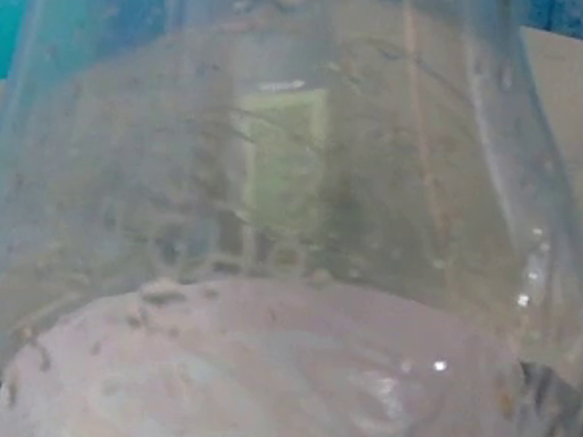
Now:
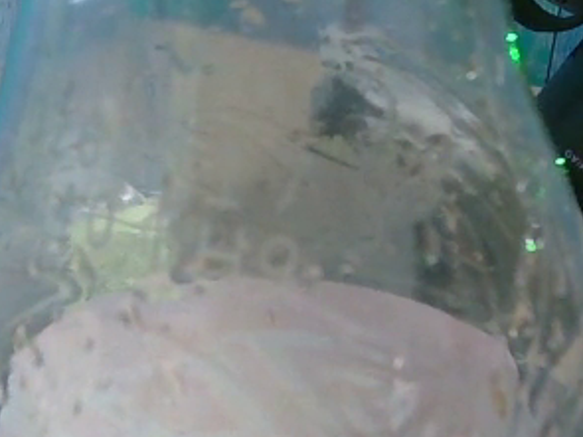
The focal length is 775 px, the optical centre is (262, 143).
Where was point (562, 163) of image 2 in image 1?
moved
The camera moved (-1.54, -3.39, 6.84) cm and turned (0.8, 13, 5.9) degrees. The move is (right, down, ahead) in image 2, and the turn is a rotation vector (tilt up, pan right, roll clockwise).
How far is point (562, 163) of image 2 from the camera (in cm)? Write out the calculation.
In image 1: it moved, so can't triangulate
Depth: about 25.1 cm
